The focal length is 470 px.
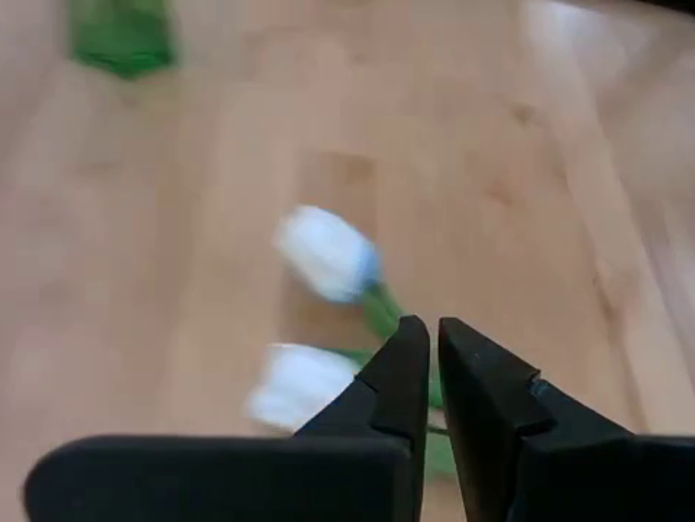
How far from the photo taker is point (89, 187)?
257 mm

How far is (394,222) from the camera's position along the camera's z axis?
279 mm

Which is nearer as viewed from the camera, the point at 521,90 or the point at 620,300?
the point at 620,300

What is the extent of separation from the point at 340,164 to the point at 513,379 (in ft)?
0.78

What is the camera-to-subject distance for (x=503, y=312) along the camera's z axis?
0.26m

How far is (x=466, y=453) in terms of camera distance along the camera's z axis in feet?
0.27

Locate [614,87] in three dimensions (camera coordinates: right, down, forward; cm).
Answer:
(23.6, -15.3, 39.3)

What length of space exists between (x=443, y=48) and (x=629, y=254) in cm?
21.5

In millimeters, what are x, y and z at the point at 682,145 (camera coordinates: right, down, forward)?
(282, -97, 369)

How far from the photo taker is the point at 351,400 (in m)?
0.07

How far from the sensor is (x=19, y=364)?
8.20 inches

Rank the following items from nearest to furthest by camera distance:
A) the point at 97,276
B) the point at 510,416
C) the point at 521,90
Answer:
the point at 510,416, the point at 97,276, the point at 521,90

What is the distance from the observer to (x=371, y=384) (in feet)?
0.24

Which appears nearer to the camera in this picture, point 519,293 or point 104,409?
point 104,409

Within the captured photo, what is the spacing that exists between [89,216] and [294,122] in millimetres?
131

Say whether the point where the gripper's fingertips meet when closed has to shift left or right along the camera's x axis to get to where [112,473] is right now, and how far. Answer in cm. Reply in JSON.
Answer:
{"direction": "left", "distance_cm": 3.8}

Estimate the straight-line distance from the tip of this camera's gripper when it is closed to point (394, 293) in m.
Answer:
0.15

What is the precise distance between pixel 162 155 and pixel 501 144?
0.22 m

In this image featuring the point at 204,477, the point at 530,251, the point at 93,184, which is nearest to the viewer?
the point at 204,477

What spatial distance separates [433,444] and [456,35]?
32.9 cm

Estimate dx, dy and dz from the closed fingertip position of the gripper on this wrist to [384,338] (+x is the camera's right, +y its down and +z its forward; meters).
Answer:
(-0.001, 0.019, 0.132)

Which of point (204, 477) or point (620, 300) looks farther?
point (620, 300)

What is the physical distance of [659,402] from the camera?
24.5 cm

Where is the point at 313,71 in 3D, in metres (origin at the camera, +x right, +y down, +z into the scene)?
(-0.023, -0.133, 0.334)

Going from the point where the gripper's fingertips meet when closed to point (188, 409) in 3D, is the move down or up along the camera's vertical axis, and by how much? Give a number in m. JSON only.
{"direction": "down", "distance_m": 0.044}

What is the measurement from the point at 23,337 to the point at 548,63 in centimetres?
41.6

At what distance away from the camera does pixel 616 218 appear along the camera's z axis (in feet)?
1.02
